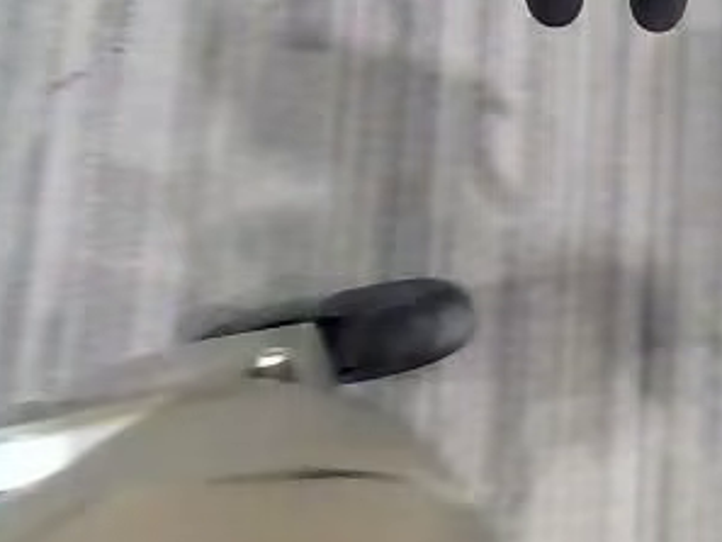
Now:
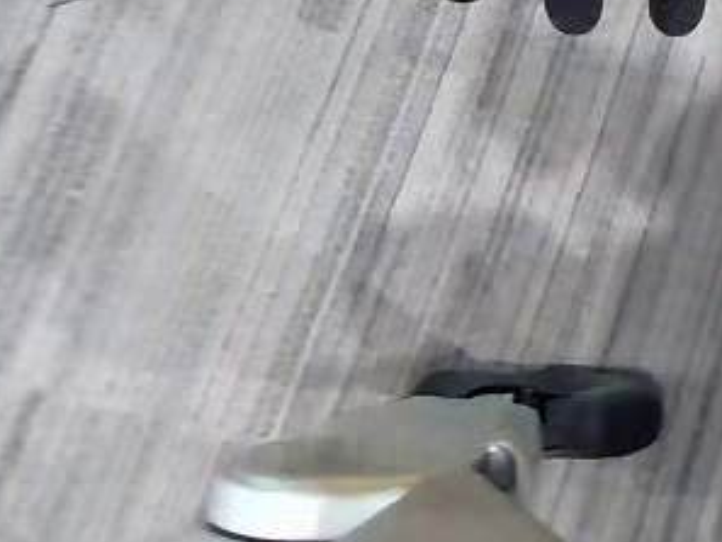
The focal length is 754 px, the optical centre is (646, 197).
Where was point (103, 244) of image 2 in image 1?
[178, 301]
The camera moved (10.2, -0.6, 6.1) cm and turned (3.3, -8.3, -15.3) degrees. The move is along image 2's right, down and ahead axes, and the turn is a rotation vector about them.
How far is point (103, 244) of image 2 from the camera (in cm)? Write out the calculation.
Same point in image 1: (178, 301)
Lens distortion: small
Corrected for the turn = (178, 301) rotated by (-3.3, 8.3, 15.3) degrees = (300, 231)
Parallax in x = 300 - 103 = 197 px
Pixels from centre = 300 - 646 = -346 px
Depth = (focal length * move right - pixels from centre * move ahead) / parallax = (754 * 10.2 - (-346) * 6.1) / 197 = (7690.8 - (-2110.6)) / 197 = 9801.4 / 197 = 49.8 cm
